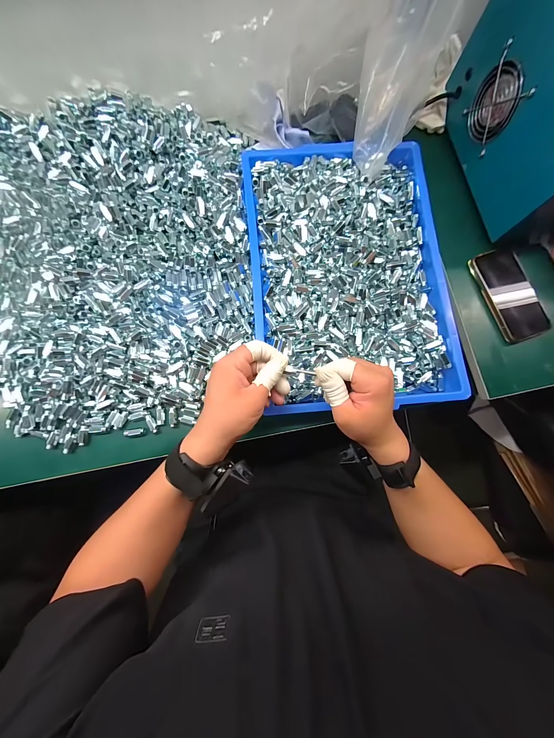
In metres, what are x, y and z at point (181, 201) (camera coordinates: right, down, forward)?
(-0.157, -0.274, 0.443)

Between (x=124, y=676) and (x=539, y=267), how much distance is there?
0.704 metres

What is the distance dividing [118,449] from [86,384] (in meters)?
0.104

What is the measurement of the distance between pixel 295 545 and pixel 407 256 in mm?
424

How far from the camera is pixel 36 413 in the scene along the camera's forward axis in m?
0.385

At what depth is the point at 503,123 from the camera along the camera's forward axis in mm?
391

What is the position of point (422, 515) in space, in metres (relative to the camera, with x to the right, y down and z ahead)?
(0.182, 0.183, 0.338)

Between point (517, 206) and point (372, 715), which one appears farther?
point (517, 206)

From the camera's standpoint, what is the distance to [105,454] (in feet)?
1.301

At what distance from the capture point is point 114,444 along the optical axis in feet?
1.304

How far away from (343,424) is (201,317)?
263 mm

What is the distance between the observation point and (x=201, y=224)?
432 millimetres

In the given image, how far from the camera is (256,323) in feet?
1.254

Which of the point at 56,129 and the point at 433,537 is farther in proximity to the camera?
the point at 56,129

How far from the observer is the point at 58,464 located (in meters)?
0.384

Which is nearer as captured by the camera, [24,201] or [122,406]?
[122,406]

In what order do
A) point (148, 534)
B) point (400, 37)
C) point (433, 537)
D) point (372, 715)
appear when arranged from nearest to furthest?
point (372, 715)
point (148, 534)
point (433, 537)
point (400, 37)

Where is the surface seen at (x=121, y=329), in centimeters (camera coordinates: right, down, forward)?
(-22.6, -5.8, 39.3)

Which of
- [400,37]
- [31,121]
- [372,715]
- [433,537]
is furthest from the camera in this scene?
[31,121]

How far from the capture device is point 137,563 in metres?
0.281

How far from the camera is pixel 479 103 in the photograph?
41.8cm

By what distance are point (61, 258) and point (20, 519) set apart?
47.5cm

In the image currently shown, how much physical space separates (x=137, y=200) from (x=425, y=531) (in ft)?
2.160
